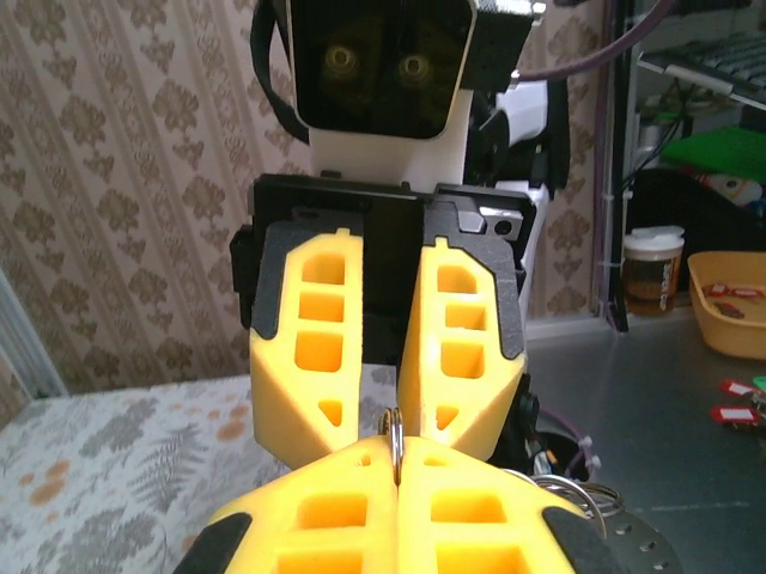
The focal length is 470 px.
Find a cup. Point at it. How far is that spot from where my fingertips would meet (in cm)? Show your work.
Where the fingertips would meet: at (396, 458), depth ≈ 9.4 cm
Cup: at (652, 248), depth ≈ 71.3 cm
Ahead = object depth - fingertip depth = 71.3 - 9.4 = 61.9 cm
Right of the fingertips ≈ 40.7 cm
Down from the fingertips ≈ -9.5 cm
Distance = √(ahead² + right² + down²) = √(61.9² + 40.7² + (-9.5)²) = 74.7 cm
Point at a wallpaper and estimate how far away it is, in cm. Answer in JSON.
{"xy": [139, 128], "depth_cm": 67.5}
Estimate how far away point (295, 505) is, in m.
0.069
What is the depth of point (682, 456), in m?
0.518
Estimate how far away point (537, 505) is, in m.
0.065
